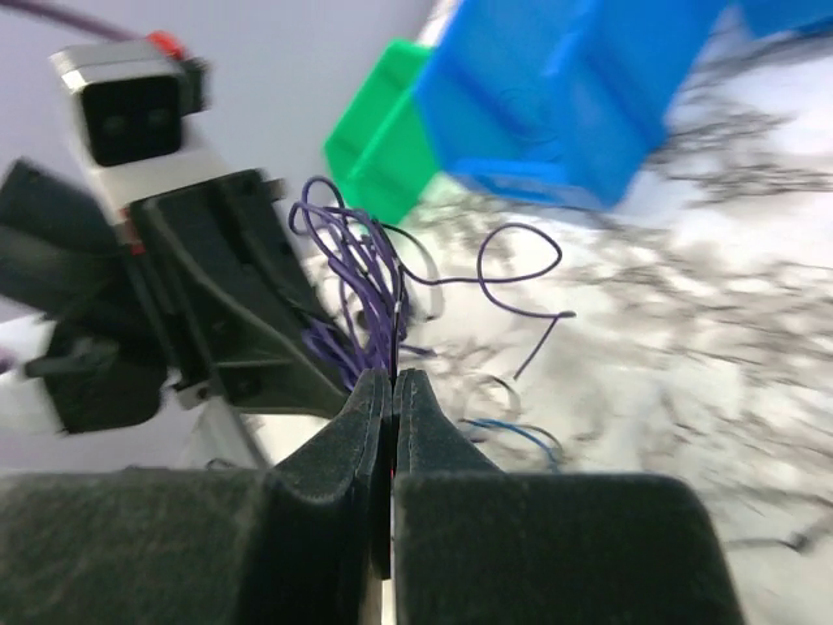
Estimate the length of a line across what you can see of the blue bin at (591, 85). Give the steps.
Real size ≈ 17.4 cm
Opposite edges: (418, 105), (668, 105)
Size in pixels = 668 - 418 = 250 px
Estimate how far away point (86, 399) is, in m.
0.298
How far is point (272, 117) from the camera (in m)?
0.679
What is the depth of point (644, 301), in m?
0.308
